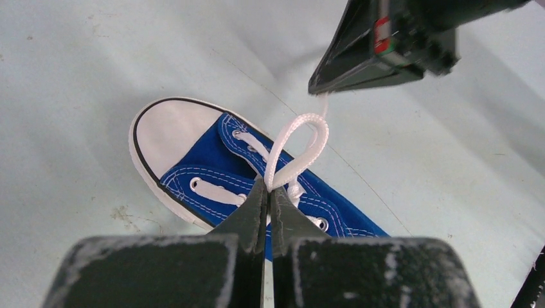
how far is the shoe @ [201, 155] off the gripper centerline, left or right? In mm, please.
Left: 48 mm
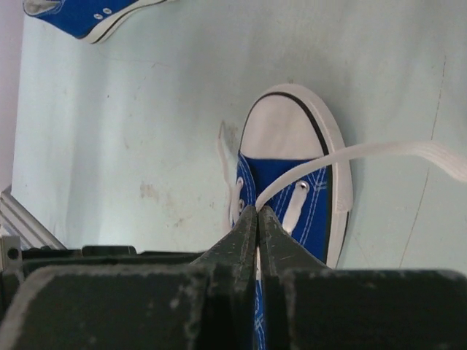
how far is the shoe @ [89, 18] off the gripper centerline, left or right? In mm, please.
Left: 190 mm
